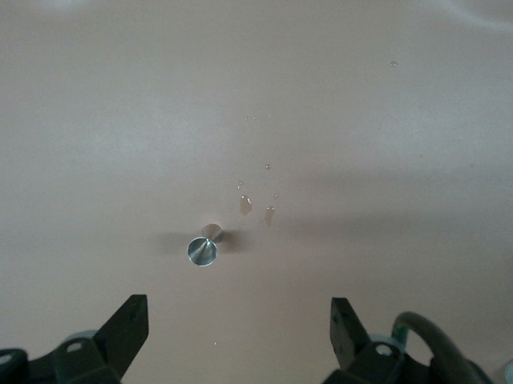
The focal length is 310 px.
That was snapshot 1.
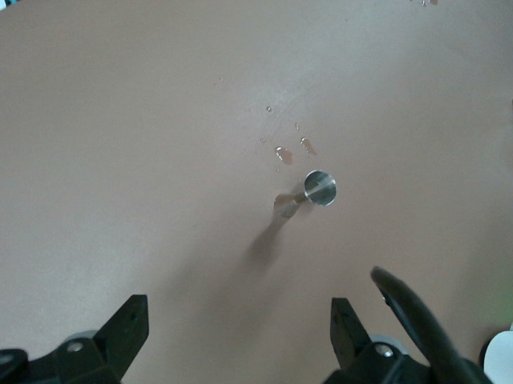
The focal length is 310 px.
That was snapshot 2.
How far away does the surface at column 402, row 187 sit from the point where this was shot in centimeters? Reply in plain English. I'd estimate 59.9cm.
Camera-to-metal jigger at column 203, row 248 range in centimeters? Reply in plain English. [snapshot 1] Looks like 50.8cm.
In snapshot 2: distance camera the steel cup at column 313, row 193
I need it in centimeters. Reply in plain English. Roughly 42.6cm from the viewpoint.
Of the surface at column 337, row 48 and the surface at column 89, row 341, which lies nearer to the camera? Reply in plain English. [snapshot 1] The surface at column 89, row 341 is closer to the camera.
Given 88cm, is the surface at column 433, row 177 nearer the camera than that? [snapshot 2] yes
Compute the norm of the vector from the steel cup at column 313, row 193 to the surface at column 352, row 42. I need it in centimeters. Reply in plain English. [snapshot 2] Just about 40.2cm.
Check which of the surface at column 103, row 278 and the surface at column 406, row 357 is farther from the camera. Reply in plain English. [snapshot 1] The farther one is the surface at column 103, row 278.
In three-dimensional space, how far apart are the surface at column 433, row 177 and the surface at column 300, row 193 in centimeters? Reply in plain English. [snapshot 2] ~31.3cm
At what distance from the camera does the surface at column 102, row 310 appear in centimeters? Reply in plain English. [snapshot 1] Depth: 63.4cm.
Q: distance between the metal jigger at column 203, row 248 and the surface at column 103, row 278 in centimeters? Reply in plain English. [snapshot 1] Roughly 26.6cm.
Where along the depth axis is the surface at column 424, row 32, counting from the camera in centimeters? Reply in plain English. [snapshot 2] Estimated at 72.3cm.
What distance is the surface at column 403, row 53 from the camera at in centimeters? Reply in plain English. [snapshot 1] The camera is 57.4cm from the surface at column 403, row 53.
